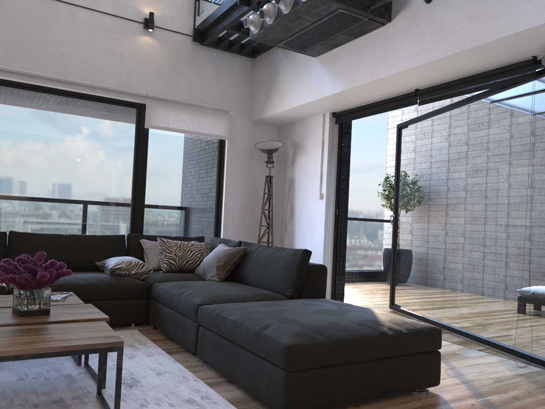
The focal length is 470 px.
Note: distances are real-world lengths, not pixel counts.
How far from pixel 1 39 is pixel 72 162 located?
1.22m

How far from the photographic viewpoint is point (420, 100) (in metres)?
3.99

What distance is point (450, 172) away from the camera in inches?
169

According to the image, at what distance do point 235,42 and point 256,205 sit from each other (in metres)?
1.86

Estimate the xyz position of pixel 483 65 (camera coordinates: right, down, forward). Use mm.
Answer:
(1496, -1038, 3346)

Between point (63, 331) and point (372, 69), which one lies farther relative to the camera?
point (372, 69)

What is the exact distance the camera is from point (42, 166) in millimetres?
4498

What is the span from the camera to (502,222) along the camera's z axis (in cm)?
364

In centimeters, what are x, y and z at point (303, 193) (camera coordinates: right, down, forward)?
(35, -21, 525)

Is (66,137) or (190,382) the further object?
(66,137)

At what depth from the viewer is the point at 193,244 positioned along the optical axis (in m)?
4.36

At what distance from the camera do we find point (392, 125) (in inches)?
337

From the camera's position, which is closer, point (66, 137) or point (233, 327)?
point (233, 327)

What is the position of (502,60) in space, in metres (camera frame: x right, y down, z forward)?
(1.58, -1.04, 3.24)

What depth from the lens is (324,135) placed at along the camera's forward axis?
4.98 metres

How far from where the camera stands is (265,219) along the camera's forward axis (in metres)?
5.45

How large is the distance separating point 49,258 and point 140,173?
135cm

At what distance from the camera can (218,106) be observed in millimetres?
5302

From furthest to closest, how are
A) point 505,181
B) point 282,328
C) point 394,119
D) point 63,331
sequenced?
point 394,119, point 505,181, point 282,328, point 63,331

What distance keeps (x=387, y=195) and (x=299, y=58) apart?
364 centimetres

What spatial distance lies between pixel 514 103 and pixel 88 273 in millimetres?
3602

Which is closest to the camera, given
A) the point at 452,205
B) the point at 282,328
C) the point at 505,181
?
the point at 282,328

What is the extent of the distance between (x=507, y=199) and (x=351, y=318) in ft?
6.23
